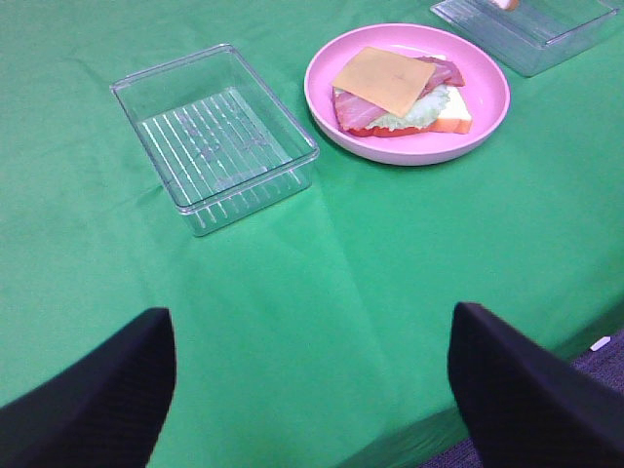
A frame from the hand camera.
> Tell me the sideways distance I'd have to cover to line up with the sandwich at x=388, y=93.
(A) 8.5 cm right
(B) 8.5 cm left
A
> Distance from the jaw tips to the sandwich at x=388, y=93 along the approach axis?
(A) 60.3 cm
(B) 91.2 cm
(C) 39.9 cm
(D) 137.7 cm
C
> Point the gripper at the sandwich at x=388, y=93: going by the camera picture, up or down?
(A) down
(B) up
B
